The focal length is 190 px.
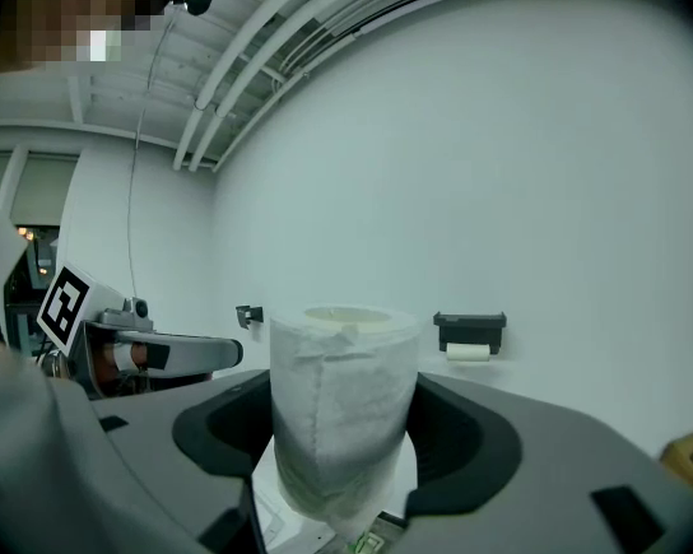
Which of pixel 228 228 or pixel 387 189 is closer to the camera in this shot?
pixel 387 189

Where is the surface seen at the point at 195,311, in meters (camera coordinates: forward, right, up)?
(1.742, -1.623, -0.370)

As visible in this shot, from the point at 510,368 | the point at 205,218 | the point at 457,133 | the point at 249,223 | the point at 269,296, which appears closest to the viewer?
the point at 510,368

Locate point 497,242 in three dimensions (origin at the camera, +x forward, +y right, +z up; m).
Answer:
(0.445, 0.415, 0.095)

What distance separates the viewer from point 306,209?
0.910 m

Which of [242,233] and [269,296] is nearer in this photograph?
[269,296]

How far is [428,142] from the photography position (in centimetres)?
55.3

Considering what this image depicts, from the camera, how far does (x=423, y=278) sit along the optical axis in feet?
1.877

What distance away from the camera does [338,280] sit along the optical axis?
30.54 inches

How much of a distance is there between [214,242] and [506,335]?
2.379m

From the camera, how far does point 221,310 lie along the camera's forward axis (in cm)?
164.1

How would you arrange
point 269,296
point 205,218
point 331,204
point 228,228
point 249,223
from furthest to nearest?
point 205,218 > point 228,228 > point 249,223 > point 269,296 > point 331,204

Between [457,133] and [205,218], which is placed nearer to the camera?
[457,133]

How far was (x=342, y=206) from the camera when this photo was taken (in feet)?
2.534

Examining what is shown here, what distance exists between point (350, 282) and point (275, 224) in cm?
63.4

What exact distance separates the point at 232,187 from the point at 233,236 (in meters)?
0.542

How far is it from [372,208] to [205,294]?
207.2cm

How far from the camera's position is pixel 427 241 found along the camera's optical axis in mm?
567

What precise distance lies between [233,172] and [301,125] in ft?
3.435

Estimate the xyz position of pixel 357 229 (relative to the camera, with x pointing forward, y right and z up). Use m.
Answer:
(0.724, 0.042, 0.181)

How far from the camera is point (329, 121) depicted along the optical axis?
33.06 inches

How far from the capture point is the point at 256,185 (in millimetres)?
1253

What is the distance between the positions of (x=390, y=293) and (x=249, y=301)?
1.041 meters
